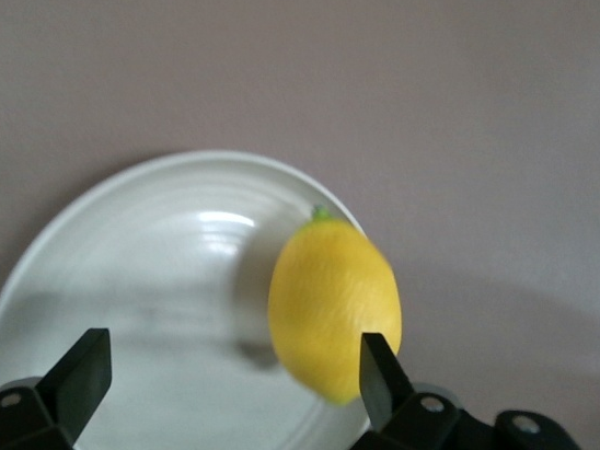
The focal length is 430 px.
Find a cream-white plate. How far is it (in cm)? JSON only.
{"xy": [161, 257], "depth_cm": 18.7}
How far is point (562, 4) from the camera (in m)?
0.329
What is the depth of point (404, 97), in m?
0.264
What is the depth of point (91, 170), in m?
0.187
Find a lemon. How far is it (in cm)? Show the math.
Pixel: (333, 291)
Edge pixels: (282, 363), (380, 253)
Apparent size = √((380 - 282)² + (363 - 253)²) = 147 px
Physical size ≈ 6.8 cm
Distance = focal length × physical size / apparent size = 430 × 6.8 / 147 = 19.9 cm
